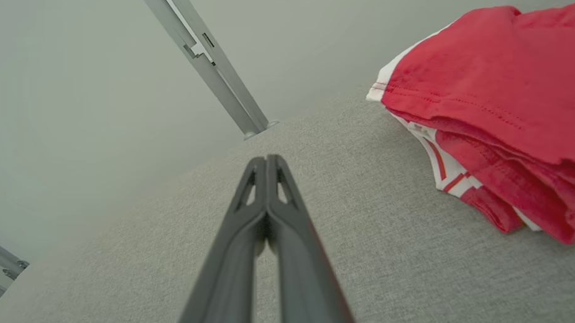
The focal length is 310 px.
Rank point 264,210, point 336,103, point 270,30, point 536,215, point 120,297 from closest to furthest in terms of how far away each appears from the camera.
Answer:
1. point 264,210
2. point 536,215
3. point 120,297
4. point 336,103
5. point 270,30

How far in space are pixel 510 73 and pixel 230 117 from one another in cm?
64.2

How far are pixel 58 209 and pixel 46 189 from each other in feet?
0.27

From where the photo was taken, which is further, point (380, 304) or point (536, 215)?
point (380, 304)

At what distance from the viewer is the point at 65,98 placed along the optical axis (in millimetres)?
703

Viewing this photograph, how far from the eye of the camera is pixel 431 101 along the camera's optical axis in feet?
0.73

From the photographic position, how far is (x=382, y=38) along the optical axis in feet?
2.22

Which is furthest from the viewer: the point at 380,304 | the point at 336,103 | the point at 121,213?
the point at 121,213

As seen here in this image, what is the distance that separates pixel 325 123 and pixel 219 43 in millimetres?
402

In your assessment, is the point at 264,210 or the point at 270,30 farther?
the point at 270,30

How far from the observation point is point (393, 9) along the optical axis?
0.65 meters

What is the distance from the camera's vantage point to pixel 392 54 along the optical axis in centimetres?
70.3

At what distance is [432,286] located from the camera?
194mm

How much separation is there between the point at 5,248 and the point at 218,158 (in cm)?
108.4

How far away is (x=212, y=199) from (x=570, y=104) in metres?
0.33

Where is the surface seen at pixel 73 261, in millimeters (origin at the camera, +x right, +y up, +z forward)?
(-334, -158, 452)

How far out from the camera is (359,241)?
23.5cm

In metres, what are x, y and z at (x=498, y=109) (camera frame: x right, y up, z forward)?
(0.119, 0.030, 0.184)

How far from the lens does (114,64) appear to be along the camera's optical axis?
0.67 m

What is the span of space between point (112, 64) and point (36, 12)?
18.7cm

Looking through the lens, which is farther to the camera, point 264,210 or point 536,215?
point 536,215

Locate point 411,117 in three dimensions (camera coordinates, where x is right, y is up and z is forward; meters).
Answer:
(0.092, 0.033, 0.237)

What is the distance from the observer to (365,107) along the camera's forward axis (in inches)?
14.35
